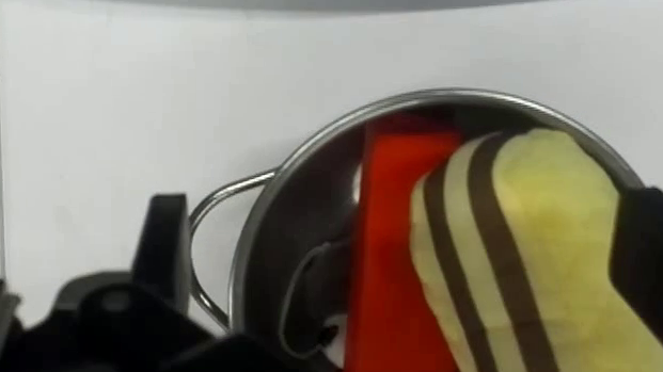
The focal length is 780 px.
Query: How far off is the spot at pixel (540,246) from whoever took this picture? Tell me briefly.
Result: Maybe 19.5 centimeters.
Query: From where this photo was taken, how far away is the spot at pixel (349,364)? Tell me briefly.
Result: I'd say 23.5 centimeters.
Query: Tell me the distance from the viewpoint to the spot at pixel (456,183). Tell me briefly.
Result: About 20.4 centimeters from the camera.
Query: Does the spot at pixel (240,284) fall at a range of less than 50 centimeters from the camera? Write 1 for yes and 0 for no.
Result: 1
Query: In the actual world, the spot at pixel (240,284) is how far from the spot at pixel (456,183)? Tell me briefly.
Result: Around 6.7 centimeters.
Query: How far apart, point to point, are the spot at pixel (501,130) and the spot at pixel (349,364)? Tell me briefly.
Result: The distance is about 8.1 centimeters.
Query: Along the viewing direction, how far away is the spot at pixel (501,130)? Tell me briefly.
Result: 23.0 centimeters or so.
